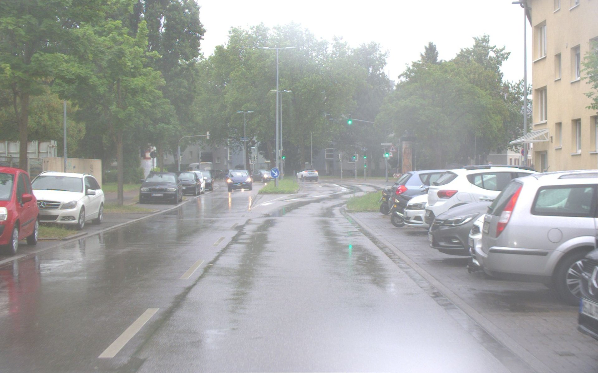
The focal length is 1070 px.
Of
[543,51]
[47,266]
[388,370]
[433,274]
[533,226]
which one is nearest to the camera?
[388,370]

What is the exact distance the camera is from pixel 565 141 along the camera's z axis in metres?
41.5

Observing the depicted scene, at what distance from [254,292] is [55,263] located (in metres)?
14.6

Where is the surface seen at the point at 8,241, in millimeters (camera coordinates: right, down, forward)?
(-5075, 1034, 18800)

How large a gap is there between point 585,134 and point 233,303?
96.5 ft

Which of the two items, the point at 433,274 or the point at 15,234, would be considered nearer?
the point at 433,274

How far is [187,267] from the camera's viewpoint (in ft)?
53.3

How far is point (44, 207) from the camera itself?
21618 millimetres

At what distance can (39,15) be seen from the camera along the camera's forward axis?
2366 cm

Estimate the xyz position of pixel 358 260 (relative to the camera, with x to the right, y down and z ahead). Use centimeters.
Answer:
(101, 127, 1767)

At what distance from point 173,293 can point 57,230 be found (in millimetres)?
12092

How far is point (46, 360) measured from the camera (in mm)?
8588

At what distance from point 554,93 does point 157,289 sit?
111 feet

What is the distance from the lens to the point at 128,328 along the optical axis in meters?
10.1

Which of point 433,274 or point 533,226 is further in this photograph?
point 433,274

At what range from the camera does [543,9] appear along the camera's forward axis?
4493 cm

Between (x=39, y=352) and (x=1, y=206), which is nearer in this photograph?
(x=39, y=352)

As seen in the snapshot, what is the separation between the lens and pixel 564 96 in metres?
41.4

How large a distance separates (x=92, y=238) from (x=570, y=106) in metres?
21.1

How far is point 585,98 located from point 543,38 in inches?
282

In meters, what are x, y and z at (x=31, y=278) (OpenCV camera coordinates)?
(-4.92, 1.76, 19.82)

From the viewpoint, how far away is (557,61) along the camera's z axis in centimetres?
4262

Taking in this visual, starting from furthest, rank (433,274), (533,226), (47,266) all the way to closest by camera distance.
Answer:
1. (47,266)
2. (433,274)
3. (533,226)
